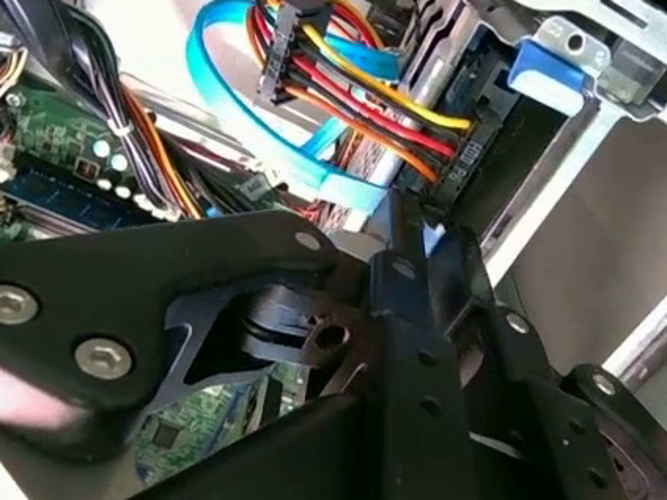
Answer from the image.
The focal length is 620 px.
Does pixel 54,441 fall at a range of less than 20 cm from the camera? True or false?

true

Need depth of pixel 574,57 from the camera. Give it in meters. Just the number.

0.133

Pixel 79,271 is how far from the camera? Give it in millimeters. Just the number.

82

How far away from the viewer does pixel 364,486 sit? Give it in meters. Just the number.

0.072

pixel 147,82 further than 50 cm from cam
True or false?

false

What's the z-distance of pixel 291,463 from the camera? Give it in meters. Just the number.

0.074

